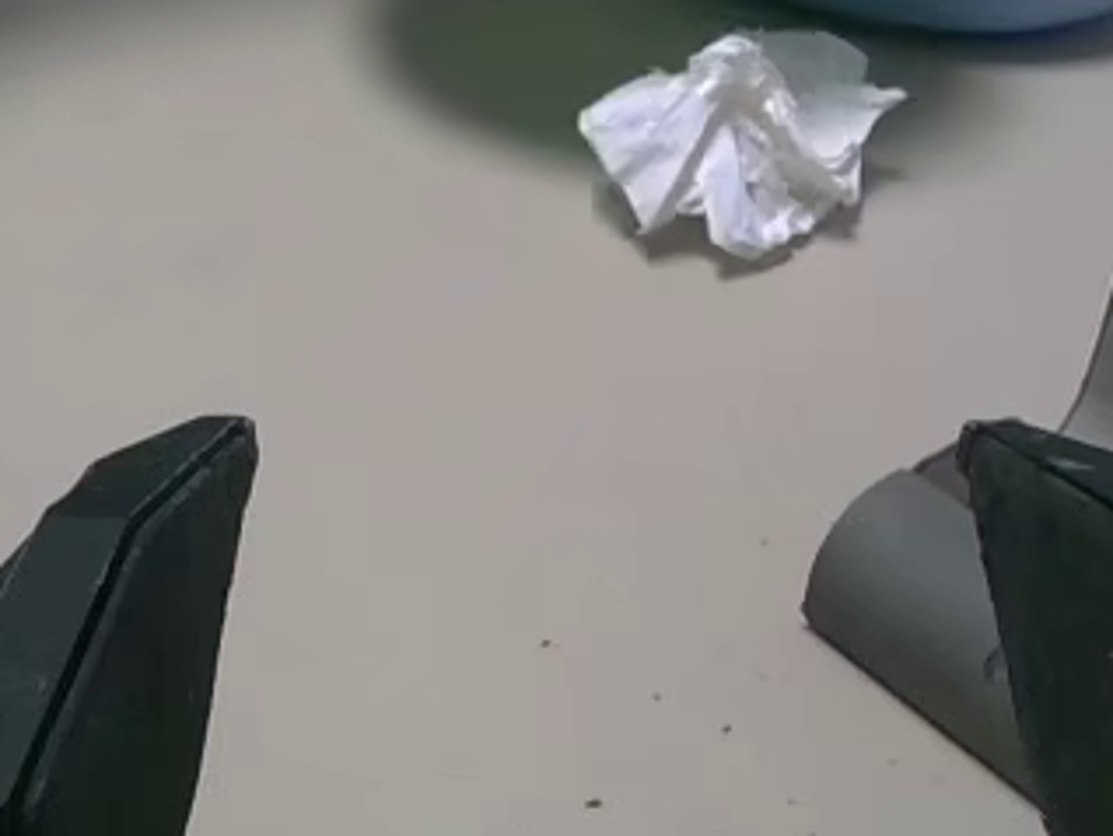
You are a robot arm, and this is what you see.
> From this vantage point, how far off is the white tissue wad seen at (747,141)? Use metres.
~0.346 metres
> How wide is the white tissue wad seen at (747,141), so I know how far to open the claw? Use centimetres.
~5.1 centimetres
